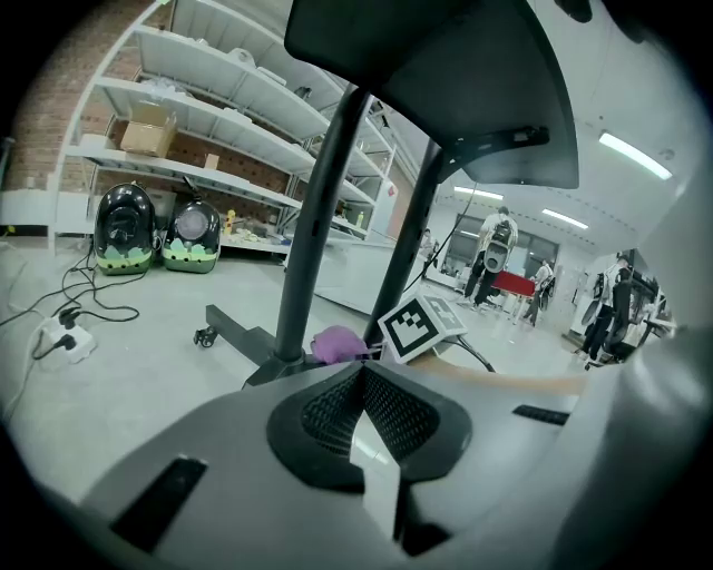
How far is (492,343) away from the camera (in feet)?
3.61

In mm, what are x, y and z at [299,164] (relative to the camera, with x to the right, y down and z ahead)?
(-596, -1170, 1431)

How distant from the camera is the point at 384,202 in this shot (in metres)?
2.43

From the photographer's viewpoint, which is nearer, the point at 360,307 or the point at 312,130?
the point at 360,307

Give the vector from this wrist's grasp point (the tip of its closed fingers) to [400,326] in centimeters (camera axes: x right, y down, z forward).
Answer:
(4.1, 0.0, 8.1)

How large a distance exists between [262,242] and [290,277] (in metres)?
1.33

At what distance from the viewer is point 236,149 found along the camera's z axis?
1160mm

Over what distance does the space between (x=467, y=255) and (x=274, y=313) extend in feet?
19.41

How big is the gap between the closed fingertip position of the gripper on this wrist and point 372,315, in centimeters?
27.5

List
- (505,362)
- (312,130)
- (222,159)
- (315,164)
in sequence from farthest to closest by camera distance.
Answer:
(312,130) > (222,159) > (505,362) > (315,164)

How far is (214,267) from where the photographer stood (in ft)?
3.01

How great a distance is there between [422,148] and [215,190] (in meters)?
3.80

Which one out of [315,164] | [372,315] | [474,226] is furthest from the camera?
[474,226]

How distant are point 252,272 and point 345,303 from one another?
740 millimetres

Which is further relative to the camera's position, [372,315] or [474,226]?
[474,226]

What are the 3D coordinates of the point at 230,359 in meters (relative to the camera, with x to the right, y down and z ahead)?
(-0.344, 0.209, 0.361)

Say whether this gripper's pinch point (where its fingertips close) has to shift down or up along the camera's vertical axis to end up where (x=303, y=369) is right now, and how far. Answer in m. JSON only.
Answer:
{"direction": "down", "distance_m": 0.111}

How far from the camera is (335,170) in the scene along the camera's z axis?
0.692ft

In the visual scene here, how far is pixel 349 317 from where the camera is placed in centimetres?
86.4

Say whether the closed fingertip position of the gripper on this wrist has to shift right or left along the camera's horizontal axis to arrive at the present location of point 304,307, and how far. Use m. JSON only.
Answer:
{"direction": "left", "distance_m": 0.095}

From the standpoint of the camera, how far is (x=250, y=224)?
1.36m

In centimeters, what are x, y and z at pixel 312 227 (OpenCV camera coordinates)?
(-6.5, -7.5, 22.5)

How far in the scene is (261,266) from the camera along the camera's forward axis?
1304 millimetres

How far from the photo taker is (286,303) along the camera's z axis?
0.25m

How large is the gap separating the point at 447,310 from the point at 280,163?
2.05 m

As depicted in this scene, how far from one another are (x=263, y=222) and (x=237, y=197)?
40.4 cm

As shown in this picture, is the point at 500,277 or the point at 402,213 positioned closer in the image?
the point at 500,277
